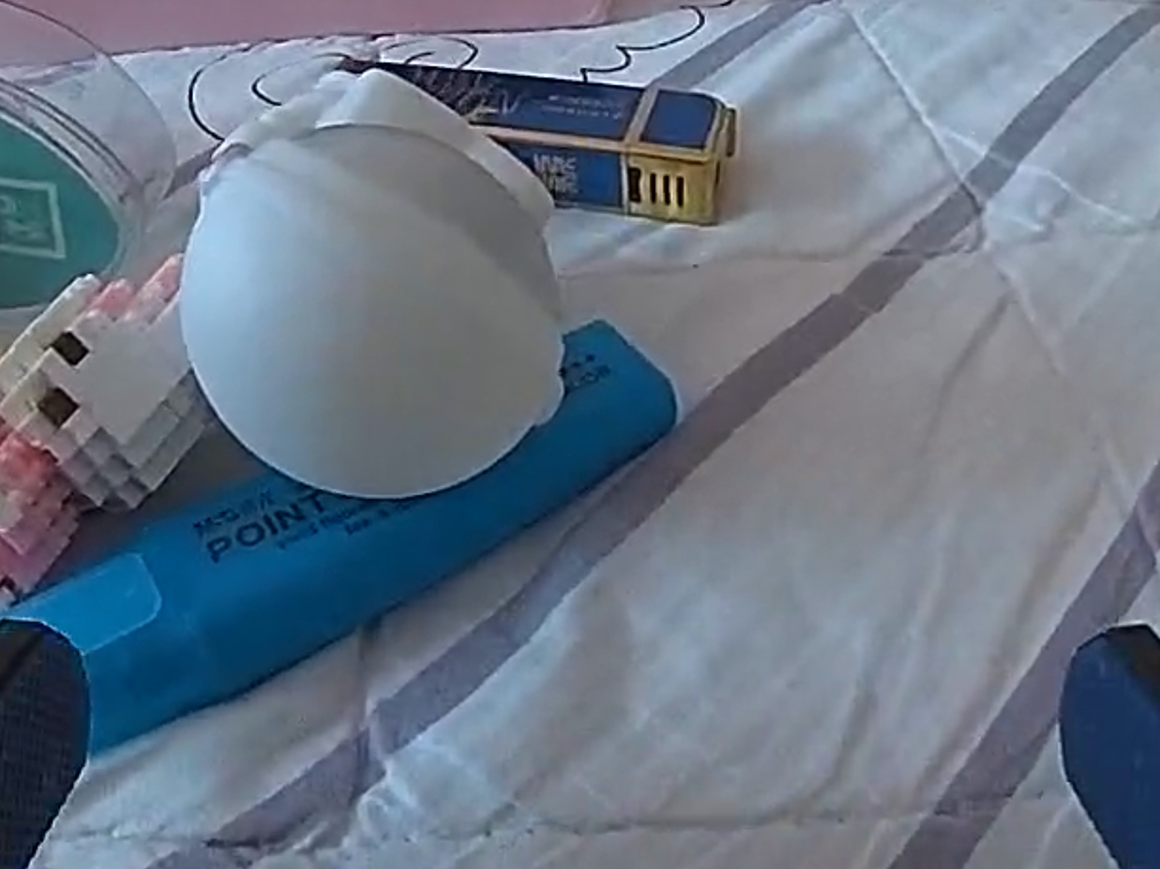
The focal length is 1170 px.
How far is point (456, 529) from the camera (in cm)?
14.5
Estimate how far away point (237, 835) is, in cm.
12.1
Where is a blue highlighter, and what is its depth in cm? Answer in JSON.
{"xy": [235, 586], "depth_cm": 13.5}
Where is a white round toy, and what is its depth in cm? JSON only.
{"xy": [373, 314], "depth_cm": 12.6}
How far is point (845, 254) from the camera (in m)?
0.19
